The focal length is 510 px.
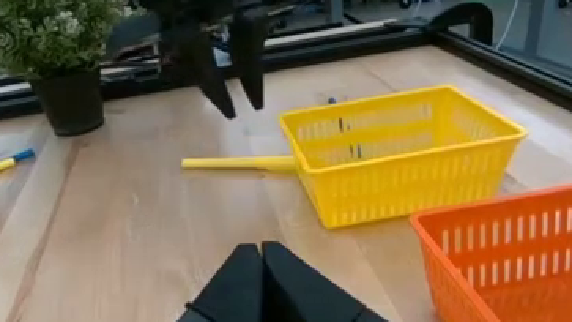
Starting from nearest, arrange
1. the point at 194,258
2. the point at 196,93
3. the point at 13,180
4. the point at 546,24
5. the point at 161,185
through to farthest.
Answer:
the point at 194,258, the point at 161,185, the point at 13,180, the point at 196,93, the point at 546,24

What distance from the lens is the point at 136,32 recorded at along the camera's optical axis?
0.372 meters

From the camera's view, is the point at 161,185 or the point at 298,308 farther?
the point at 161,185

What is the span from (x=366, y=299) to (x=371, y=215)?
0.252 ft

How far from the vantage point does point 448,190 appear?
1.216 feet

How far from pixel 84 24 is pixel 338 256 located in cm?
36.4

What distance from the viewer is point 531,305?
0.300m

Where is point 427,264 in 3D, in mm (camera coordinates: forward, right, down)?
(285, 74, 56)

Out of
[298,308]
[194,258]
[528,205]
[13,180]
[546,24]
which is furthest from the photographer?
[546,24]

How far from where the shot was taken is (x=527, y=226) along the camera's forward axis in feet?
0.989

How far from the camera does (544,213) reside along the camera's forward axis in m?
0.301

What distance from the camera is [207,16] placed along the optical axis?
1.325 feet

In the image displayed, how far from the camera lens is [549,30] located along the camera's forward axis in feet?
10.827

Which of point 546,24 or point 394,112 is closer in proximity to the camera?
point 394,112

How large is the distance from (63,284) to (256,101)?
0.218 meters

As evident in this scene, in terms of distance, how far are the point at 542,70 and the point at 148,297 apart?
48.7 centimetres

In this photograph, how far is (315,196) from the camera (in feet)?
1.193

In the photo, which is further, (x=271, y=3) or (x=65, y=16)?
(x=65, y=16)

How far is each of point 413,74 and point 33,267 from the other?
0.499m

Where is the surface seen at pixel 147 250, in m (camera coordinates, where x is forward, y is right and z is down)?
(0.371, -0.105, 0.067)

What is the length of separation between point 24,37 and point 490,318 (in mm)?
493

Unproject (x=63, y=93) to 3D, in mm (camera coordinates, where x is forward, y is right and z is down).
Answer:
(553, -255, -77)

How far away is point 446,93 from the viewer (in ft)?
1.457
